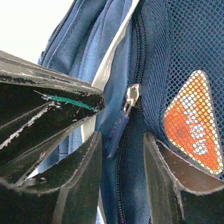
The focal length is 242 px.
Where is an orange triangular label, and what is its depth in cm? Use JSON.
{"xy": [194, 121], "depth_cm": 12.3}
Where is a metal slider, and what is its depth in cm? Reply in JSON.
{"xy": [132, 96], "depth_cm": 14.5}
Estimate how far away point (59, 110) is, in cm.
12.2
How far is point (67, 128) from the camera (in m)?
0.130
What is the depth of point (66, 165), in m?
0.091
